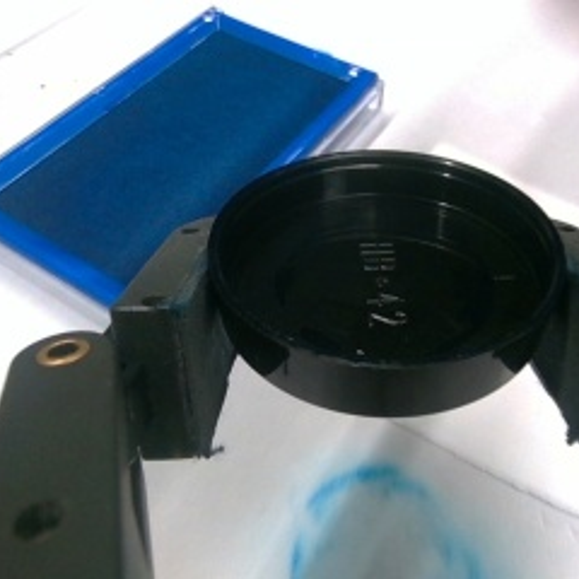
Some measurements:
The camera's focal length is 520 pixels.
[request] Would the stain appear on the left or right if this photo were shown unmirrored?
[reply] right
[request] If the robot turns its camera a little to the left, does the stain move toward the middle of the view?
[reply] no
